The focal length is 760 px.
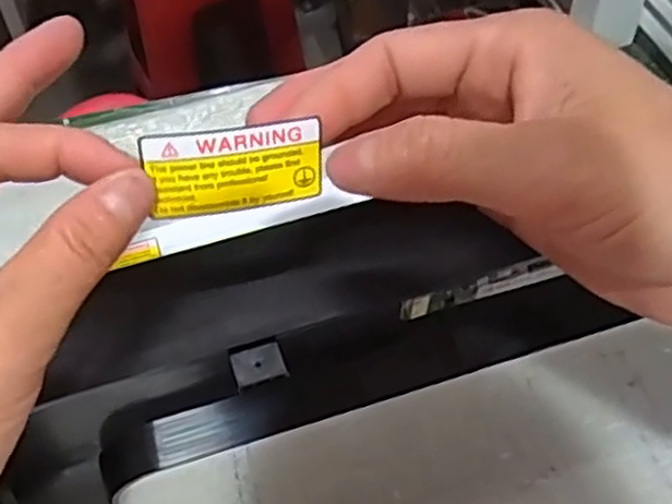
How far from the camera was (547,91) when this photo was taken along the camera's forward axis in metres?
0.190

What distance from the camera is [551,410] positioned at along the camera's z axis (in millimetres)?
406

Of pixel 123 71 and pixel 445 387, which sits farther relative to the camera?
pixel 123 71

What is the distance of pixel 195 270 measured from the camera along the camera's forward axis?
24.4 cm

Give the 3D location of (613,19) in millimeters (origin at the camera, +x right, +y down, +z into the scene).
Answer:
(215, -180, 600)

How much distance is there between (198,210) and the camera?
0.209 meters

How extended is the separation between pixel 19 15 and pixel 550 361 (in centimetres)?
186.9

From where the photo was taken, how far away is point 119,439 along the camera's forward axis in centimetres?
35.6

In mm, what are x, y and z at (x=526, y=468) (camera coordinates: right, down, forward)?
(95, 108, 386)

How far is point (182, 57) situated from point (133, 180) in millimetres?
1336

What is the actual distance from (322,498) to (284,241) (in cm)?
18.0

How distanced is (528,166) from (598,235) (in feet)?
0.075

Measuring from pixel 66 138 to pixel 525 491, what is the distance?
0.286 metres

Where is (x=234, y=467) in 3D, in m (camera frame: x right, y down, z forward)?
(-0.053, 0.111, 0.390)

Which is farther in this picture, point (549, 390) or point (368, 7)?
point (368, 7)

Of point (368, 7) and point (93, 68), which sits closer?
point (368, 7)

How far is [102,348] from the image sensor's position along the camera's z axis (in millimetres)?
224

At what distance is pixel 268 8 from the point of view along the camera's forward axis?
148.9 cm

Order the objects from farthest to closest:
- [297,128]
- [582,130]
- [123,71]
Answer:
[123,71], [297,128], [582,130]

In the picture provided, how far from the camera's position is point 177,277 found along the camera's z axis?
24.1 centimetres

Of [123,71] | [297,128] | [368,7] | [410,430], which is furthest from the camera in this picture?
[123,71]

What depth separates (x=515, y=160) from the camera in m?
0.174

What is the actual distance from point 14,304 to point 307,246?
103 mm
